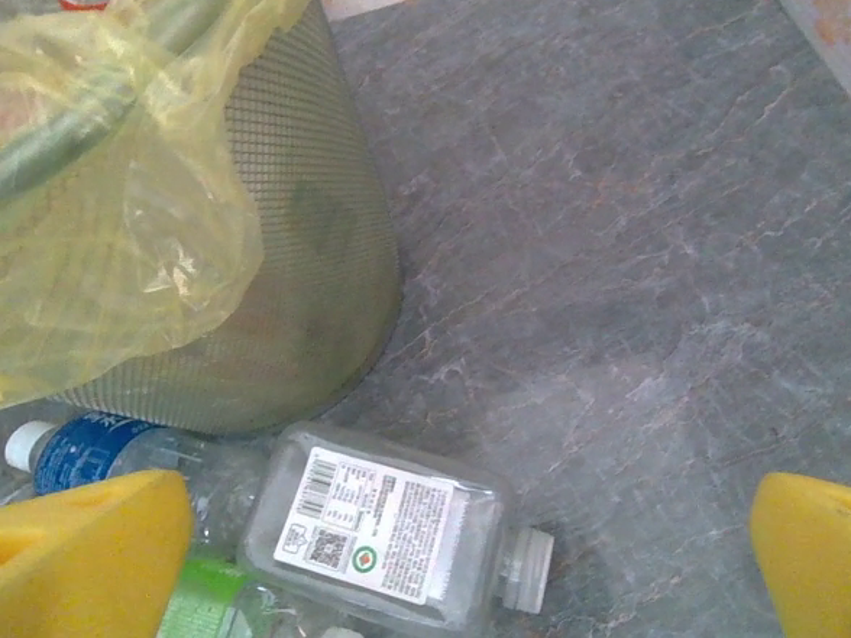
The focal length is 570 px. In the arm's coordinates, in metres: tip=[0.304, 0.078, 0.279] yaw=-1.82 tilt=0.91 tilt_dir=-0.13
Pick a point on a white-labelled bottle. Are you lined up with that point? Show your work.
White-labelled bottle: pixel (387, 533)
Spot straight below the gripper: (535, 538)
Gap right in the image ≈ -0.076 m
Gap up in the image ≈ 0.002 m
Image right, in the arm's axes = (cos(yaw), sin(yaw)) = (cos(-1.82), sin(-1.82)) = (-0.247, -0.969)
Image up, in the arm's axes = (-sin(yaw), cos(yaw)) = (0.969, -0.247)
Move = gap right × image right + gap up × image up = -0.076 × (-0.247, -0.969) + 0.002 × (0.969, -0.247) = (0.021, 0.073) m
New position = tip + move = (0.304, 0.078) + (0.021, 0.073) = (0.325, 0.151) m
Length of the move = √(0.021² + 0.073²) = 0.076 m
Lined up (within 0.02 m)? 0.076 ≥ 0.02, so no
